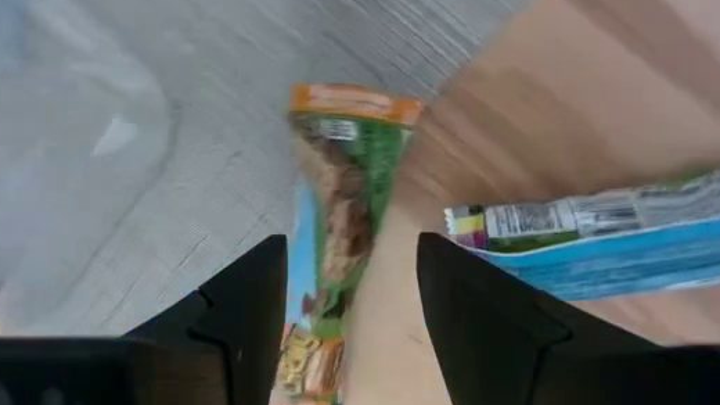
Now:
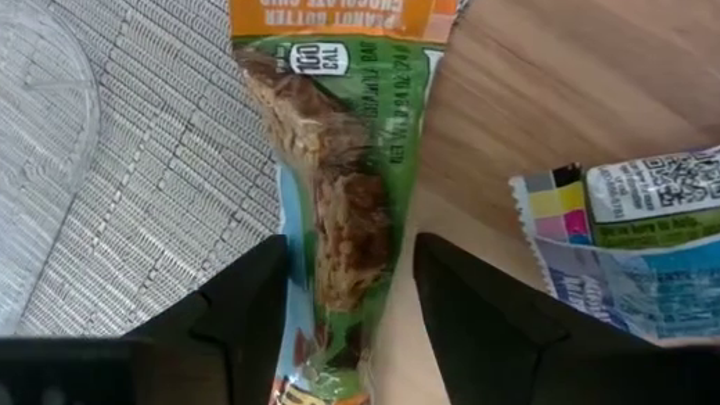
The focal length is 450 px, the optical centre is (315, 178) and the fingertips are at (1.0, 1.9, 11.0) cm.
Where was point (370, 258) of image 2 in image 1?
[357, 249]
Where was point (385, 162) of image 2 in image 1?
[372, 193]
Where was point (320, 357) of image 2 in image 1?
[320, 309]
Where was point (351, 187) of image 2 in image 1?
[351, 207]
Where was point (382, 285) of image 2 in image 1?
[362, 265]
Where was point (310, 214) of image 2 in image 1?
[323, 221]
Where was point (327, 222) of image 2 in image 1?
[334, 227]
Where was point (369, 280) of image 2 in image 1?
[355, 263]
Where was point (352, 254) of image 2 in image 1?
[347, 247]
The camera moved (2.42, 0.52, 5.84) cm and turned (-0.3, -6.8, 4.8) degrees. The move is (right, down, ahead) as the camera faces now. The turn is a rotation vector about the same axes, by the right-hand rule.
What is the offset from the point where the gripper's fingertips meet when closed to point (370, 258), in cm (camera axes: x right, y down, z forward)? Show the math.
Match in image 1: (357, 249)
Lens distortion: small
With the camera's turn undone = (357, 249) rotated by (0.3, 6.8, -4.8) degrees = (417, 242)
Parallax in x = 417 - 370 = 47 px
Pixels from centre = 417 - 315 = 102 px
Depth = (focal length * move right - pixels from centre * move ahead) / parallax = (450 * 2.42 - 102 * 5.84) / 47 = (1089 - 595.68) / 47 = 493.32 / 47 = 10.5 cm
Right of the camera = (x - centre x) * depth / focal length = (370 - 315) * 10.5 / 450 = 1.3 cm
Down from the camera = (y - centre y) * depth / focal length = (258 - 178) * 10.5 / 450 = 1.9 cm
From the fingertips = (right, down, depth) - fingertips = (1.3, 1.9, 10.5) - (1.0, 1.9, 11.0) = (0.3, 0.0, -0.5) cm
Between the fingers? yes
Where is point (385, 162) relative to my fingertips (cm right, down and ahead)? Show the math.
Match in image 1: (372, 193)
Lens distortion: small
With the camera's turn undone = (372, 193) rotated by (0.3, 6.8, -4.8) degrees = (428, 184)
Parallax in x = 428 - 385 = 43 px
Pixels from centre = 428 - 315 = 113 px
Depth = (focal length * move right - pixels from centre * move ahead) / parallax = (450 * 2.42 - 113 * 5.84) / 43 = (1089 - 659.92) / 43 = 429.08 / 43 = 10.0 cm
Right of the camera = (x - centre x) * depth / focal length = (385 - 315) * 10.0 / 450 = 1.6 cm
Down from the camera = (y - centre y) * depth / focal length = (162 - 178) * 10.0 / 450 = -0.4 cm
From the fingertips = (right, down, depth) - fingertips = (1.6, -0.4, 10.0) - (1.0, 1.9, 11.0) = (0.6, -2.3, -1.0) cm
Between the fingers? no
